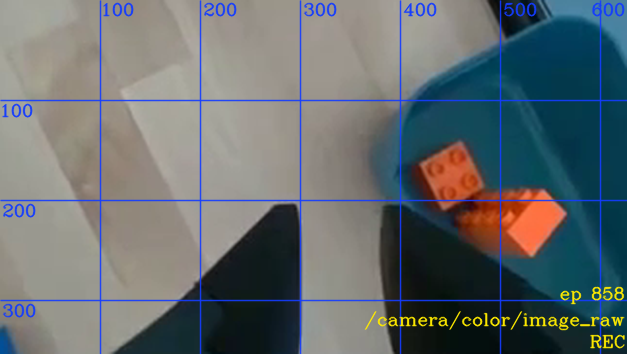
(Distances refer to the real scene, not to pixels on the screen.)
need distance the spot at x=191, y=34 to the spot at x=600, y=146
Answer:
I'd say 25.6 centimetres.
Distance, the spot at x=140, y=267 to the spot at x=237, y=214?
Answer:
I get 6.3 centimetres.
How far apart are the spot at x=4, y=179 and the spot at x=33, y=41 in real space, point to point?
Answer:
Somewhere around 7.9 centimetres.
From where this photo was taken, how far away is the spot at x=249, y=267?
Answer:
I'd estimate 8.2 centimetres.
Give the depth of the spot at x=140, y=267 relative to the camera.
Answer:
Approximately 35.3 centimetres.
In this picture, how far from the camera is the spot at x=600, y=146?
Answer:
Close to 39.3 centimetres.
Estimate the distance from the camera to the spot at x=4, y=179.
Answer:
Approximately 33.4 centimetres.
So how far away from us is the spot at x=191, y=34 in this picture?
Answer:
Its depth is about 36.8 centimetres.
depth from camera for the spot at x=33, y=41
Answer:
Roughly 34.2 centimetres from the viewpoint.
